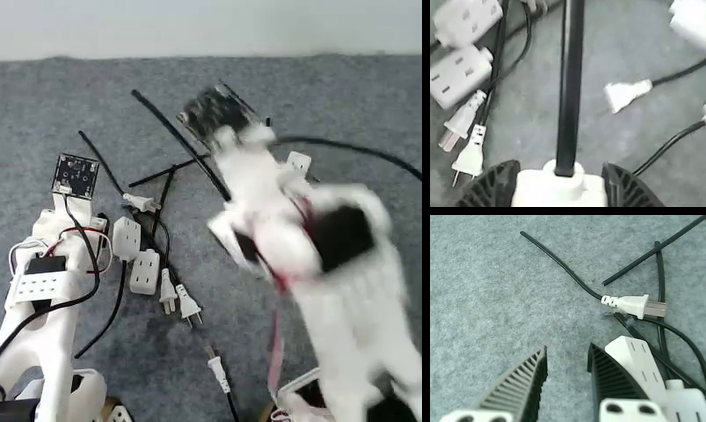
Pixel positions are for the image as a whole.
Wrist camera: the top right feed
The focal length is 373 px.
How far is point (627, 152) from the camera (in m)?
0.322
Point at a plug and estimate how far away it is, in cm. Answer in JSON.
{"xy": [626, 94], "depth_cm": 32.6}
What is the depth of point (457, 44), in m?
0.285
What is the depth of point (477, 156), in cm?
29.2
